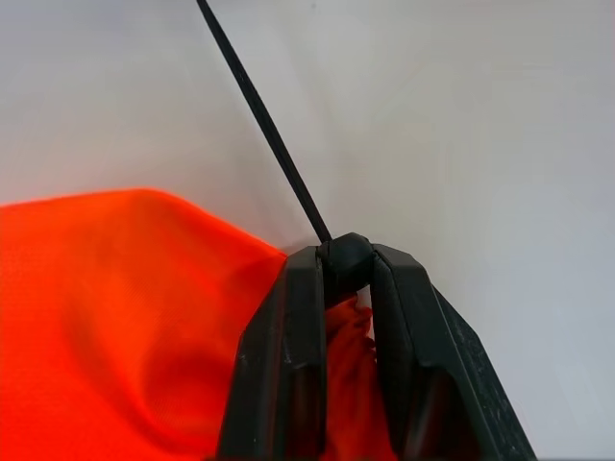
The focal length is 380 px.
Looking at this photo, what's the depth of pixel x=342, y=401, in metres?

Roughly 0.076 metres from the viewpoint.

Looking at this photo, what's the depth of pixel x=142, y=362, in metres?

Roughly 0.084 metres from the viewpoint.

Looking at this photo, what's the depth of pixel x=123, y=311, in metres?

Roughly 0.088 metres from the viewpoint.

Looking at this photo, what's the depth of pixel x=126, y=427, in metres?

Roughly 0.080 metres from the viewpoint.

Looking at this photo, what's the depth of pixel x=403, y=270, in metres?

Roughly 0.078 metres from the viewpoint.

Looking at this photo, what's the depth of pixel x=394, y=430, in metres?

Roughly 0.068 metres from the viewpoint.

